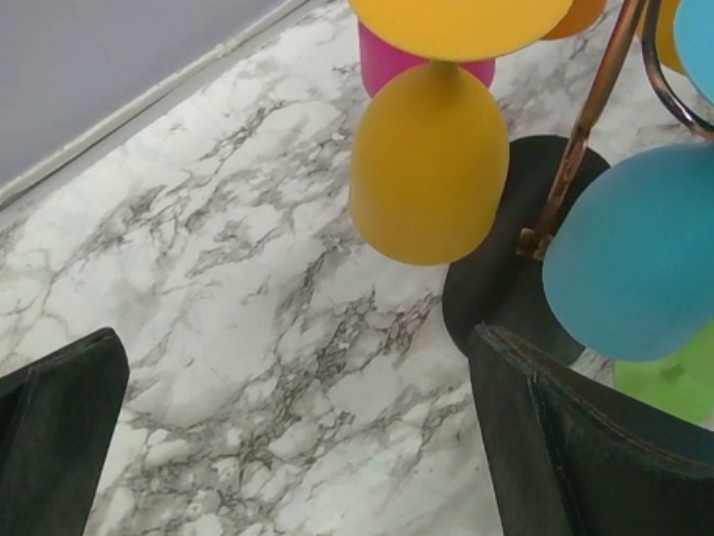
How far is the spot at (349, 371) from where the picture was taken? Tell me briefly.
=> Around 0.489 meters.
What's the camera's distance to the spot at (364, 491)? Tell me briefly.
=> Maybe 0.452 meters.
depth check: the spot at (283, 314) vs the spot at (661, 183), which is farther
Answer in a sentence.
=> The spot at (283, 314), it's more distant.
The spot at (369, 191) and the spot at (408, 30): which of them is farther from the lens? Answer in a sentence.
=> That would be the spot at (369, 191).
Estimate how far from the lens the spot at (400, 185) is. Answer in a sentence.
=> It's 0.281 meters away.
Using depth, how far is the spot at (400, 185) from the spot at (408, 30)? Tell me briefly.
=> About 0.097 meters.
The spot at (283, 314) is how far from the spot at (661, 183)? Answer in a sentence.
=> That's roughly 0.334 meters.
